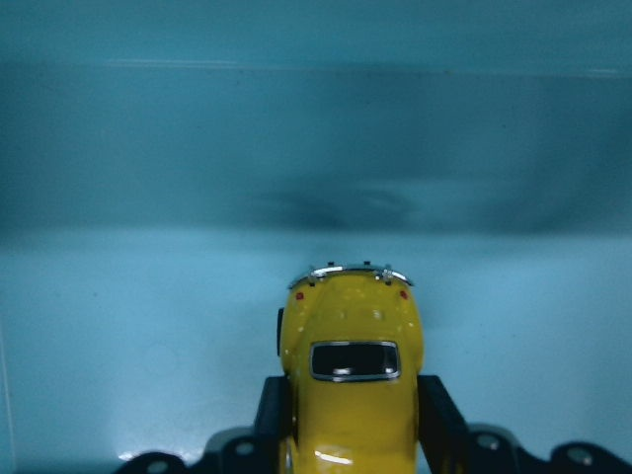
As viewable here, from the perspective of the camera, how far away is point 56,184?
0.171m

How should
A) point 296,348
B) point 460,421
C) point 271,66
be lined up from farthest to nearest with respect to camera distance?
point 271,66 > point 296,348 > point 460,421

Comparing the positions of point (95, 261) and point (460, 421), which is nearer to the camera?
point (460, 421)

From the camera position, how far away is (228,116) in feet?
0.550

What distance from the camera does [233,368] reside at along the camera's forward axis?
181 millimetres

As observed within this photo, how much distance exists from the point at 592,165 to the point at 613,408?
0.099 meters

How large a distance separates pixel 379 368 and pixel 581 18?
142 millimetres

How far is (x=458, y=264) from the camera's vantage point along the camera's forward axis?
0.175m

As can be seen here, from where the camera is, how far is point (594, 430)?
185 mm

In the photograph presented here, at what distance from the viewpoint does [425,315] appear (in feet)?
0.585

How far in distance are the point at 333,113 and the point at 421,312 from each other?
0.273 ft

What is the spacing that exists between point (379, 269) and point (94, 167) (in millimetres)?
112

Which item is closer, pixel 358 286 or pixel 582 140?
pixel 358 286

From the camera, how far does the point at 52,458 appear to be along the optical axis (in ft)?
0.615

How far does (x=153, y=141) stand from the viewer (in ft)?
0.554

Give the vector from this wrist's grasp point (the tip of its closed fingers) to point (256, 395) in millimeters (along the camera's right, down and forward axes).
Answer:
(-37, 5, 23)

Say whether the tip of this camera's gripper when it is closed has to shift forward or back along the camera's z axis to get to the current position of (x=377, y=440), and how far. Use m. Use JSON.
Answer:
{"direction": "back", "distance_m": 0.028}

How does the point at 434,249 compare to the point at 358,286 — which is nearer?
the point at 358,286

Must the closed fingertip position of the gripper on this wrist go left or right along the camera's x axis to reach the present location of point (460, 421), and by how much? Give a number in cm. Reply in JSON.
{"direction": "right", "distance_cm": 2.7}

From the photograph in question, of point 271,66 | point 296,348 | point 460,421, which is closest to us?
point 460,421

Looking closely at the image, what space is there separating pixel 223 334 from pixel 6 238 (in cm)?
9.1

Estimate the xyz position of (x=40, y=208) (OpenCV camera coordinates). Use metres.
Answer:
(-0.107, -0.009, 0.173)

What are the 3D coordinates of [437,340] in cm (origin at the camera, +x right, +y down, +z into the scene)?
(4.6, 4.2, 18.0)

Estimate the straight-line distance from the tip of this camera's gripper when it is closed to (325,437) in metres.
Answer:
0.030

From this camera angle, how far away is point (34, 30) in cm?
16.4

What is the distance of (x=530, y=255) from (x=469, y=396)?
0.061m

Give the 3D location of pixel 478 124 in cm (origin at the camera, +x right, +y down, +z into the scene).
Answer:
(5.8, -4.0, 16.8)
